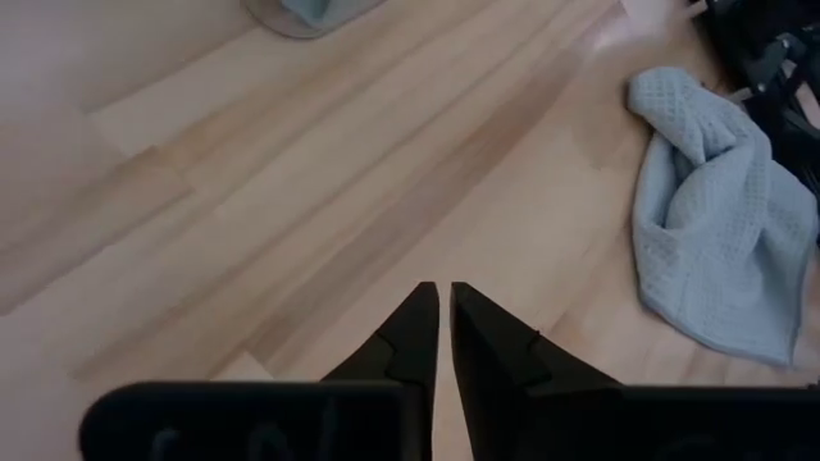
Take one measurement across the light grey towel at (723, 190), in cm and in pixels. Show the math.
Real span: about 23.9 cm
Endpoints: (721, 97), (728, 353)
Apparent span = sqrt((728 - 721)^2 + (353 - 97)^2) = 256 px
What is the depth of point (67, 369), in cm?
15.9
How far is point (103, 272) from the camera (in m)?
0.168
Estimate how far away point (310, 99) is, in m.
0.220
